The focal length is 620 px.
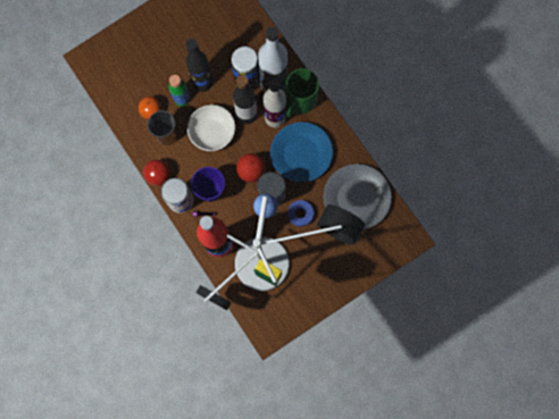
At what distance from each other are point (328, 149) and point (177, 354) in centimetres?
120.5

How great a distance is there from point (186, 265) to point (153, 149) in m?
0.899

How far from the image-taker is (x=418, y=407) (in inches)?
97.43

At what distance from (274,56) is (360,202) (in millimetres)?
465

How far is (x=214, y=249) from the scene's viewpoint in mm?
1596

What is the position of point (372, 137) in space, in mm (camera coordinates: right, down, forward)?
(396, -306, 2726)

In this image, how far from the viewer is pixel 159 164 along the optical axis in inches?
68.20

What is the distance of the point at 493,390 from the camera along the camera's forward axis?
8.165ft

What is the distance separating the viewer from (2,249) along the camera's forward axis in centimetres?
262.7

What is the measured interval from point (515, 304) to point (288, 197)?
129.8 centimetres

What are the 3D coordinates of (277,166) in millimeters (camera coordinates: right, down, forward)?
(-5, -122, 1776)

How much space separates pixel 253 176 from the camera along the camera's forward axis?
5.660ft

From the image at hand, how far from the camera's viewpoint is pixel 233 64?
1710 millimetres

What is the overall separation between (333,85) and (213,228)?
1477 mm

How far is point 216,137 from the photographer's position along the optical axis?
181.0cm

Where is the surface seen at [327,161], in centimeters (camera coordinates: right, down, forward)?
(13.5, -13.4, 177.7)

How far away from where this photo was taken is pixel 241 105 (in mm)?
1686
